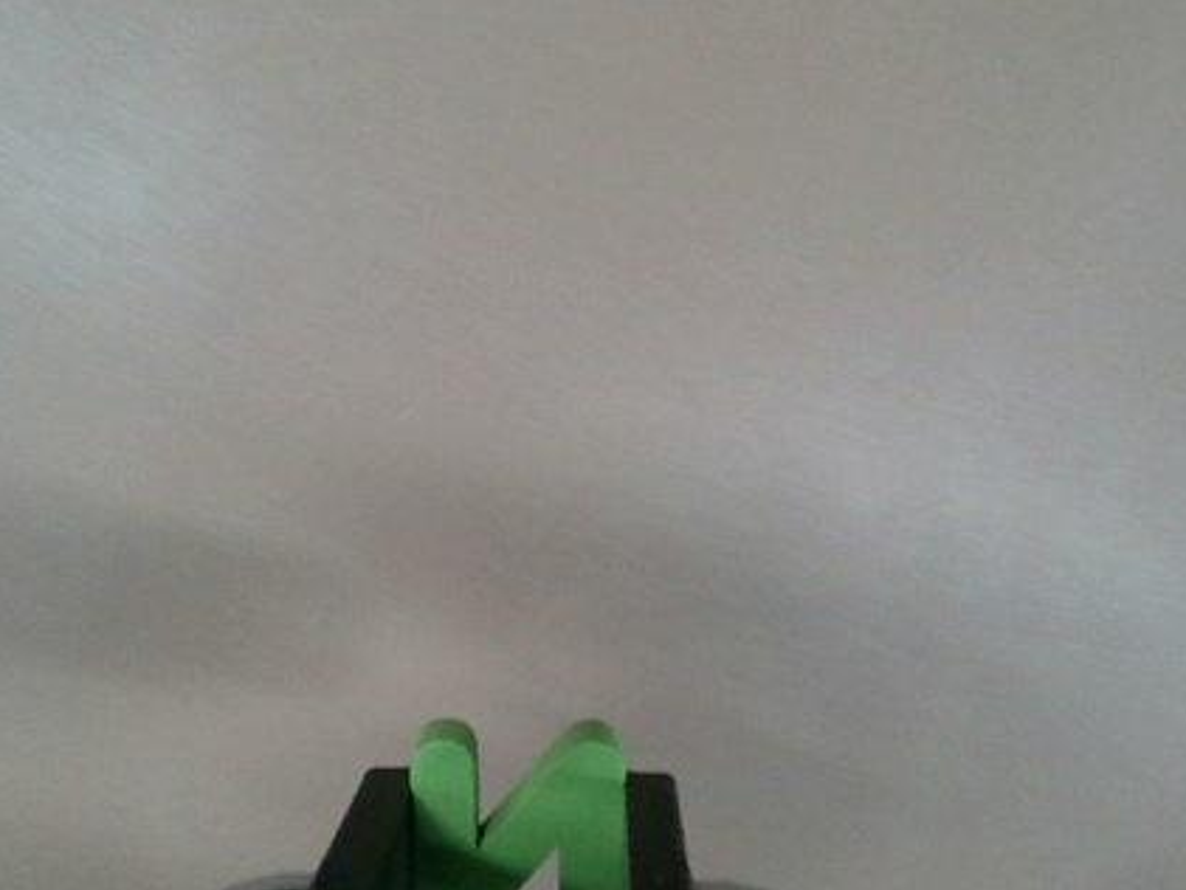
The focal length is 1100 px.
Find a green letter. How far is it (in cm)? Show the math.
Position in the image: (567, 809)
Edge pixels: (415, 837), (623, 837)
Span in pixels = 623 - 415 = 208 px
Actual span ≈ 2.8 cm
Depth = focal length × actual span / span in pixels = 1100 × 2.8 / 208 = 14.8 cm
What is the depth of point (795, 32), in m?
0.245
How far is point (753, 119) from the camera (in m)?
0.245
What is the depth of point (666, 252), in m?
0.244
